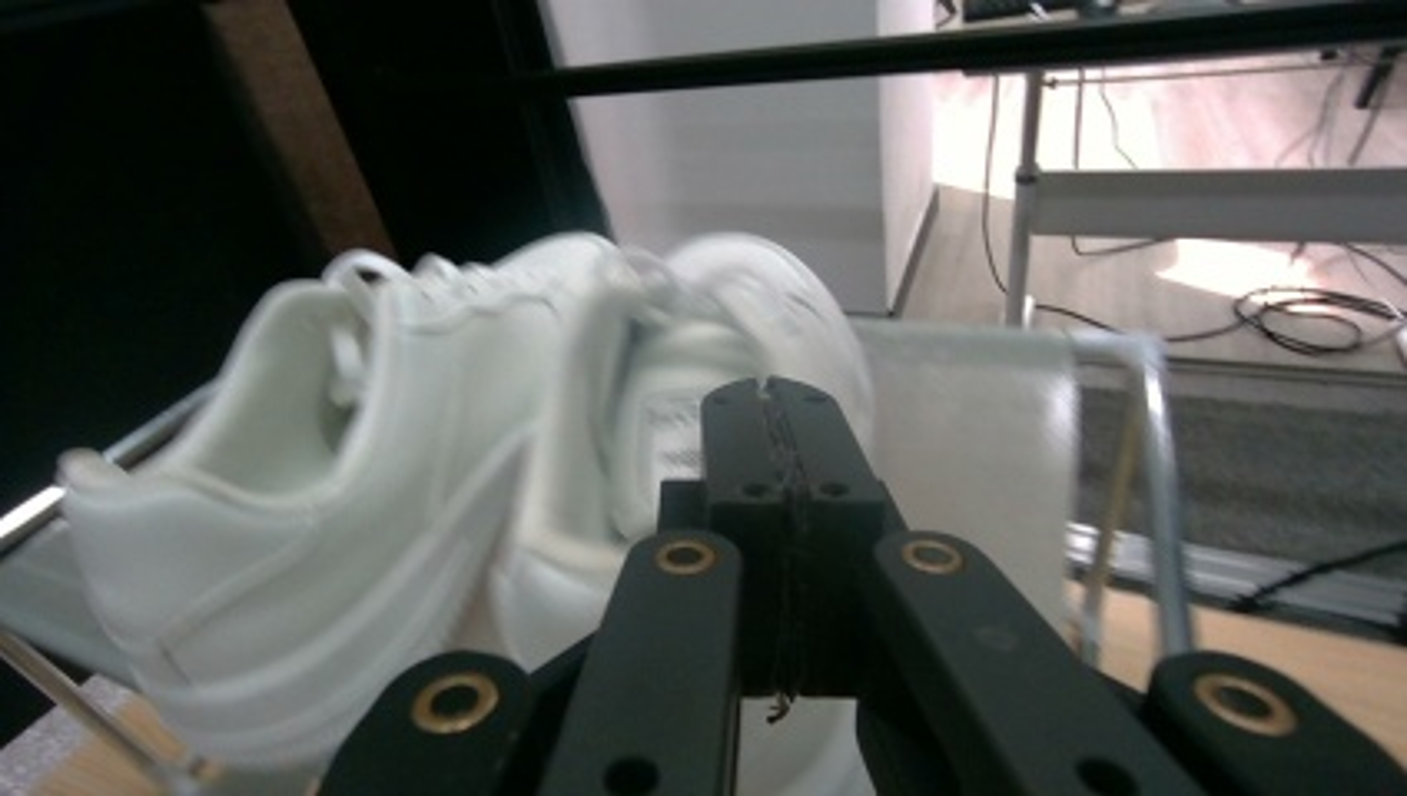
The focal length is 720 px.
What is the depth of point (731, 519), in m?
0.079
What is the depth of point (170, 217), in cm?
118.4
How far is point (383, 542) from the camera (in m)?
0.209
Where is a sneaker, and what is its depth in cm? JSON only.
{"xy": [287, 548], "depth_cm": 18.5}
